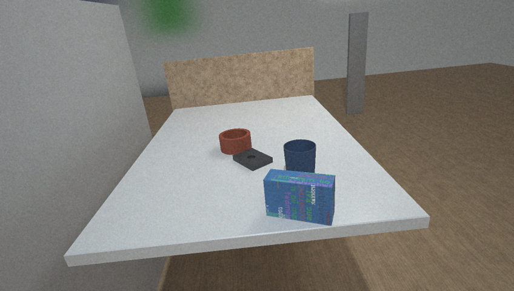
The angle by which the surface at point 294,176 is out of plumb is 90°.
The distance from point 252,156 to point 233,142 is 7.7 centimetres.
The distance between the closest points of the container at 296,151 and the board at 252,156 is 8.9 centimetres.
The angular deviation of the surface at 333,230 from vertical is 1°.
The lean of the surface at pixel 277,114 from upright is 90°.
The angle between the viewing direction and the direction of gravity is 67°.
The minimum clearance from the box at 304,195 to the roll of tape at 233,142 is 27.5 centimetres.
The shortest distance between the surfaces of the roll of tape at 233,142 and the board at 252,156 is 1.5 centimetres.
